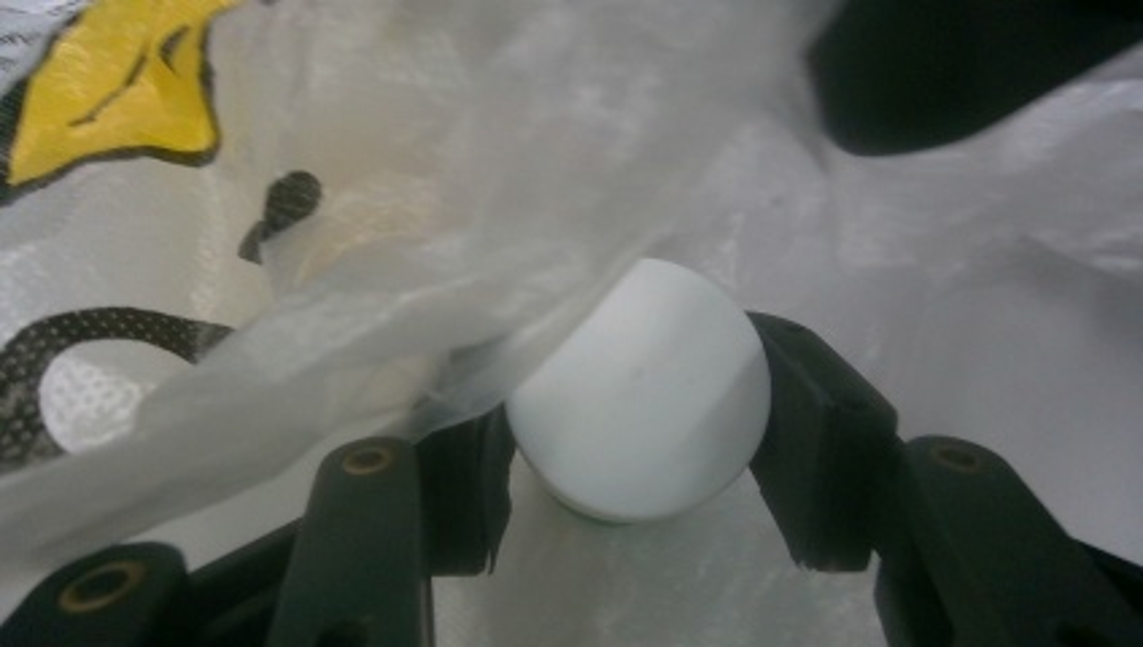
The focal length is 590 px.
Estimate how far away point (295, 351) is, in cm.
12.2
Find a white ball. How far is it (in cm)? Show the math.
Pixel: (640, 411)
Edge pixels: (562, 501), (743, 311)
Size in the image = sqrt((743 - 562)^2 + (501 - 311)^2) = 262 px
Physical size ≈ 3.4 cm
Depth = focal length * physical size / size in the image = 590 * 3.4 / 262 = 7.7 cm
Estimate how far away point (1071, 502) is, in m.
0.142
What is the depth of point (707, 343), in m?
0.077
